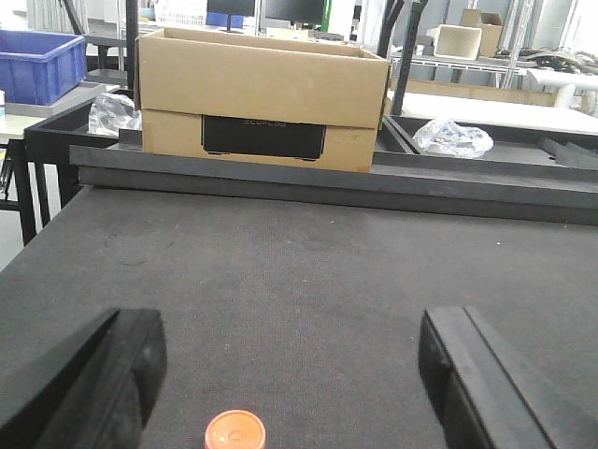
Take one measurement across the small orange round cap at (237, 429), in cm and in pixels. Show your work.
Physical size ≈ 4.5 cm
Endpoints: (206, 429), (264, 429)
Size in the image = 264 − 206 = 58 px
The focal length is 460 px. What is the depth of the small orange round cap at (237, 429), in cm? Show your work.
Distance from the camera = focal length × physical size ÷ size in the image = 460 × 4.5 ÷ 58 = 35.7 cm
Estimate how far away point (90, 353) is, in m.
0.090
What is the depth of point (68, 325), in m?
0.548
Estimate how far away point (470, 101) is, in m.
2.582
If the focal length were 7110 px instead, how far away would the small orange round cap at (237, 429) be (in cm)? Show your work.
Distance from the camera = focal length × physical size ÷ size in the image = 7110 × 4.5 ÷ 58 = 551.6 cm
